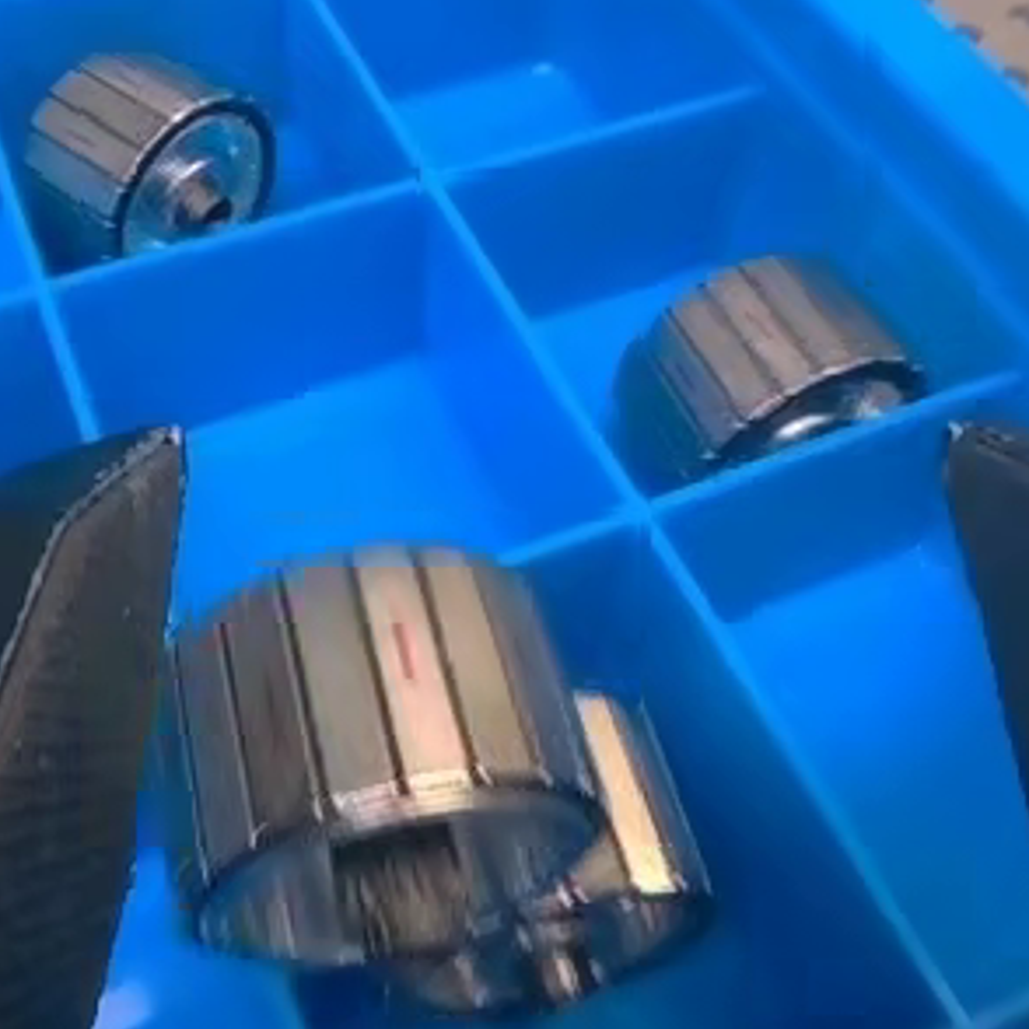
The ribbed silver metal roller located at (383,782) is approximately 4 cm in width.
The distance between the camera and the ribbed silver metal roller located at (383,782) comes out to 11 cm.
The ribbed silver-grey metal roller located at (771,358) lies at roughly 16 cm from the camera.
